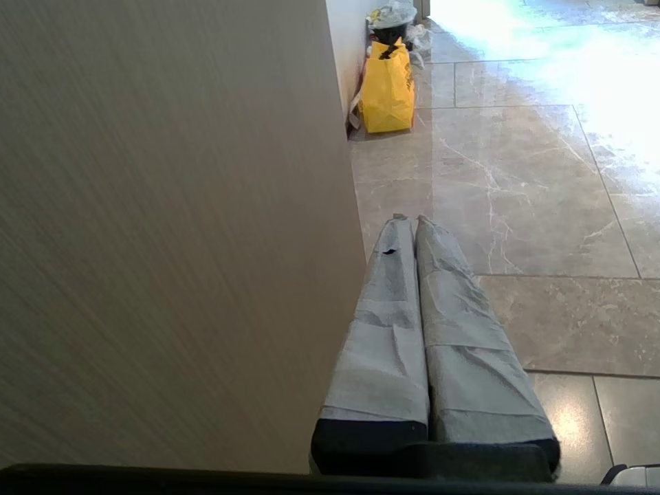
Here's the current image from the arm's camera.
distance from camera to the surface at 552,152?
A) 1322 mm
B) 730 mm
A
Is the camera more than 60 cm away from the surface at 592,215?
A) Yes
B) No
A
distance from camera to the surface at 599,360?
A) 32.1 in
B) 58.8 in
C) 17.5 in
A
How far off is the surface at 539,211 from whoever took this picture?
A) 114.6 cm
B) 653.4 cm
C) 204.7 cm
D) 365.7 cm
A
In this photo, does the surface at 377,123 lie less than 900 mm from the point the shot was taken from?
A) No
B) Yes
A
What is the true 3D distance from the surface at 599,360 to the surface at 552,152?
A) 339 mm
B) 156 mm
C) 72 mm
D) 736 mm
D
